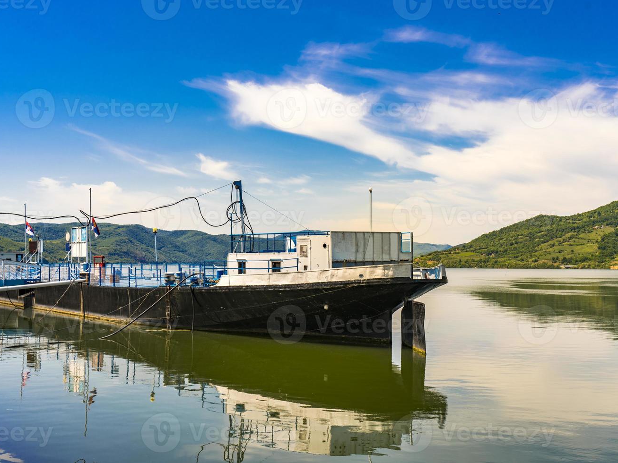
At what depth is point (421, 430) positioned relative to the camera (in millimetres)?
11581

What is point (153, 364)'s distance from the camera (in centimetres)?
1912

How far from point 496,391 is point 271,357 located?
30.2 ft

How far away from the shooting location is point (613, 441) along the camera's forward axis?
1063 cm

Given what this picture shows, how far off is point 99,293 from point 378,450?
85.4ft

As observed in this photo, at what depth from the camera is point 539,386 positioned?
15646 millimetres

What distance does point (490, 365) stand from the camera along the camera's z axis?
744 inches

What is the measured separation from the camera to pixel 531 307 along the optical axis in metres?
42.1

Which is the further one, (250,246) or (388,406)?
(250,246)

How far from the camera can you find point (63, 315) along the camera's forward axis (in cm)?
3499

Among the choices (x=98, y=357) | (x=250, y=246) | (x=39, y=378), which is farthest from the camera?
(x=250, y=246)

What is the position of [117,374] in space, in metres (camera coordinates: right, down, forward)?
(-7.04, 5.26, 17.48)

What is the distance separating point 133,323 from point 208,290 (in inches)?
290

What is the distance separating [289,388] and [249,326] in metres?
8.57

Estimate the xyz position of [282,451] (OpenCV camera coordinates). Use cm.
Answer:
(-60, 488, 1047)

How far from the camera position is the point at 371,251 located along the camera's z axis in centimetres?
2327

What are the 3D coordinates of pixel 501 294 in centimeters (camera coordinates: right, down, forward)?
(2440, 801, 5917)

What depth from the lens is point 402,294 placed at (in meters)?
20.4

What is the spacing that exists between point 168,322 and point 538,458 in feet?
69.4

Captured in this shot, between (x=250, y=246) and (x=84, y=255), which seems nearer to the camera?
(x=250, y=246)

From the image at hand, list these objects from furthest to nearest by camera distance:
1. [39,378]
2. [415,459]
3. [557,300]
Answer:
[557,300]
[39,378]
[415,459]

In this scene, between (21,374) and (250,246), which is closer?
(21,374)

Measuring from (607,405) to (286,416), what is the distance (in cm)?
928
